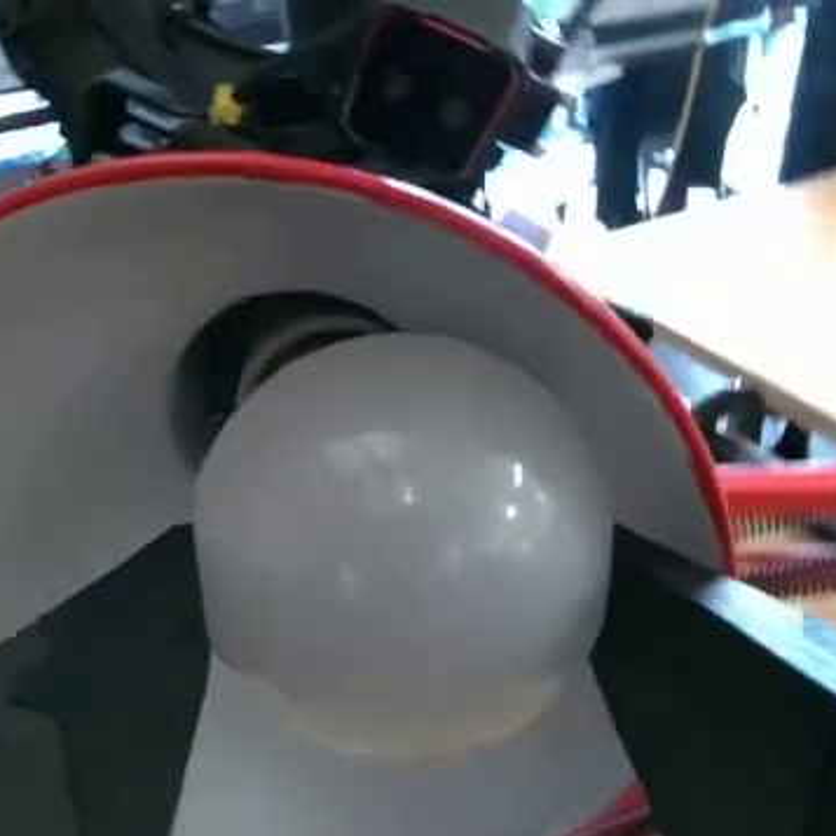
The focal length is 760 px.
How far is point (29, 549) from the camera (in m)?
0.141
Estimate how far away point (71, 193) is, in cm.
8.9
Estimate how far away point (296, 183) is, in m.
0.087
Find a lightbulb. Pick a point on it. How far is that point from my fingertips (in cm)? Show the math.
Where the fingertips would meet: pixel (401, 553), depth: about 10.9 cm
Lightbulb: pixel (401, 523), depth: about 8.7 cm
Ahead = object depth - fingertip depth = 8.7 - 10.9 = -2.2 cm
Right of the fingertips: about -0.2 cm
Down from the fingertips: about -0.7 cm
Distance = sqrt(ahead^2 + right^2 + down^2) = sqrt((-2.2)^2 + (-0.2)^2 + (-0.7)^2) = 2.3 cm
